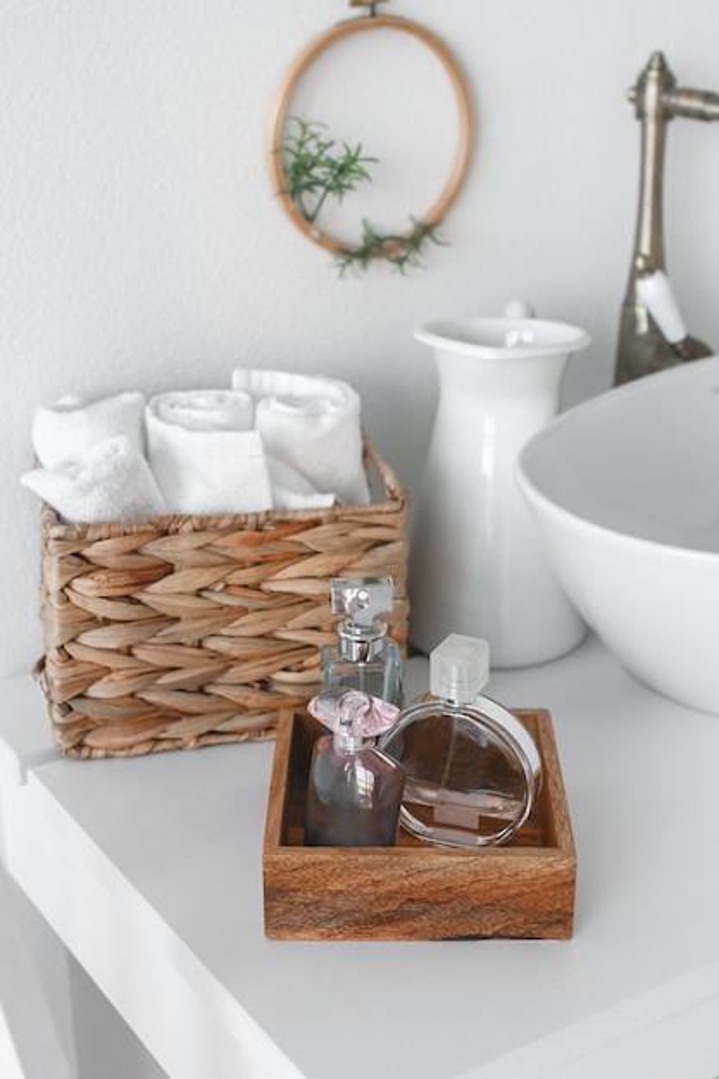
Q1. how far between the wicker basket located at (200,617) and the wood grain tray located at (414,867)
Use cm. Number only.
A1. 22.0

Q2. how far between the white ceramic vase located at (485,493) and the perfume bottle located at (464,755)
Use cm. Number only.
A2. 26.0

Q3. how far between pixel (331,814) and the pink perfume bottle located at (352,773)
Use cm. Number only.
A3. 2.4

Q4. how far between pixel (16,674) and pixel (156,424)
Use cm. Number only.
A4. 21.7

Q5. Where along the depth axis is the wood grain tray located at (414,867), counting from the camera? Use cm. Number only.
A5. 97.3

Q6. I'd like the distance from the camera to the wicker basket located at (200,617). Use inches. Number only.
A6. 44.2

